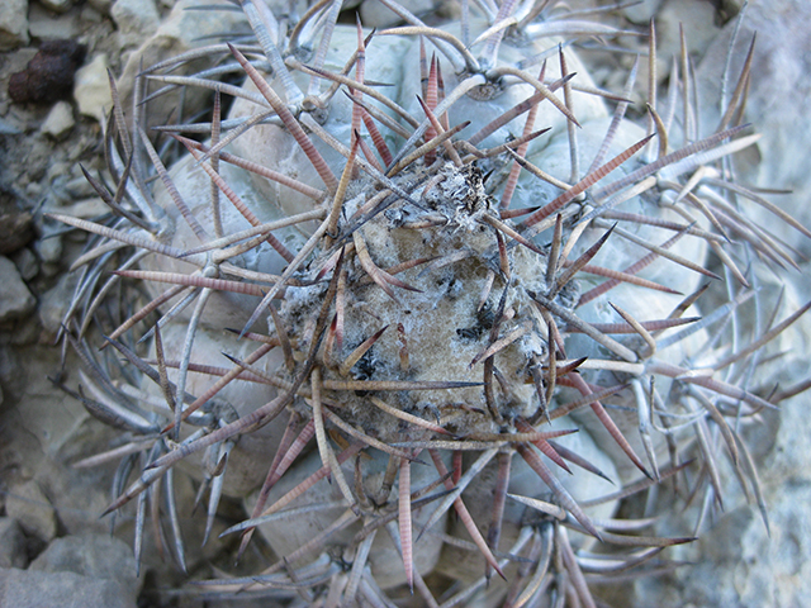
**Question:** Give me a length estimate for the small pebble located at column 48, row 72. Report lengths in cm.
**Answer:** 2.3

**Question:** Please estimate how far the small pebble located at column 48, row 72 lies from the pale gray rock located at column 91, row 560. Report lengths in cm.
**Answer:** 12.7

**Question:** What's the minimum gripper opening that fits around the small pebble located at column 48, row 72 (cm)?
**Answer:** 1.4

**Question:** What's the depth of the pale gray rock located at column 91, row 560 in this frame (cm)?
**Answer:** 21.1

